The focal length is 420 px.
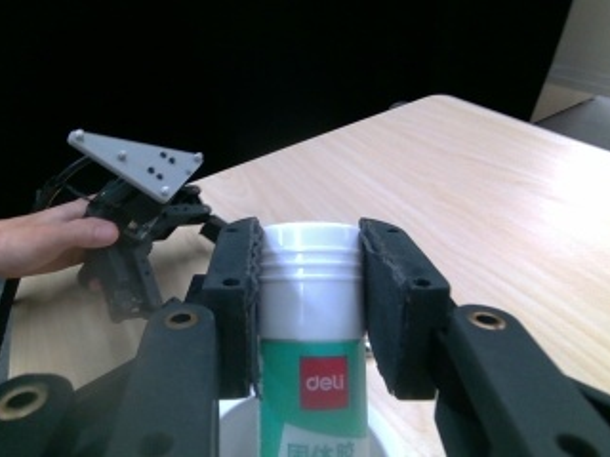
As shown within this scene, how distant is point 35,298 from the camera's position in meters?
0.370

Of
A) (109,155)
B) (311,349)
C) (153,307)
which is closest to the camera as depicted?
(311,349)

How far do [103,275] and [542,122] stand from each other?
1.990 meters

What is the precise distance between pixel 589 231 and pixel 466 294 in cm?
13.3

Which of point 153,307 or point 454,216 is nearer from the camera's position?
point 153,307

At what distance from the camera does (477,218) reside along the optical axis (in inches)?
15.57

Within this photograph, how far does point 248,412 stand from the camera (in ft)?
0.576

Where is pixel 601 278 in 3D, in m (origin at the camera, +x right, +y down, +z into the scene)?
(0.220, 0.038, 0.326)

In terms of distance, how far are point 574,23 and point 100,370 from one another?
5.678 ft

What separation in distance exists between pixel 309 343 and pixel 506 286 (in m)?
0.286

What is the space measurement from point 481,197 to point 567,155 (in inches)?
4.88

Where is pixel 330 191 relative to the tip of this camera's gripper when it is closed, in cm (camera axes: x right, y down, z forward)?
(2.8, -4.7, 34.5)

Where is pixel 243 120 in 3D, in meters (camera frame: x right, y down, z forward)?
(-0.135, -0.234, 0.891)

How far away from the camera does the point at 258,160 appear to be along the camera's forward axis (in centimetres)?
53.1

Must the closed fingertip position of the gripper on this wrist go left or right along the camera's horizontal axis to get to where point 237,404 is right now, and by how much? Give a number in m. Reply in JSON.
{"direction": "left", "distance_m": 0.028}

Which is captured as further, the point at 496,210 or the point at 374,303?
the point at 496,210

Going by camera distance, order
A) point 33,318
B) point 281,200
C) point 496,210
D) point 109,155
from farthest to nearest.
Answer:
point 281,200 > point 496,210 > point 33,318 > point 109,155

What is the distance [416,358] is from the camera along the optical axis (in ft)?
0.254

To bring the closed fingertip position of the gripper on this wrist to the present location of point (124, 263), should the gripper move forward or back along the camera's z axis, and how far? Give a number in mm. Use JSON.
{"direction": "forward", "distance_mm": 175}

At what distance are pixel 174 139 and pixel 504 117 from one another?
603mm

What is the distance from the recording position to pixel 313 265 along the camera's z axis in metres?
0.090

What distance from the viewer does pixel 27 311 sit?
0.356m

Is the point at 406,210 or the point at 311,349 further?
the point at 406,210

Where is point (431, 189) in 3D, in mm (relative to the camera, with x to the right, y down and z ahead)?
(130, -40, 439)

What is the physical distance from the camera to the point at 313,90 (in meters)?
0.931

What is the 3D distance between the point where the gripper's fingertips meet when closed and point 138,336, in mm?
263

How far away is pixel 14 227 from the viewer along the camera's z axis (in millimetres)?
293
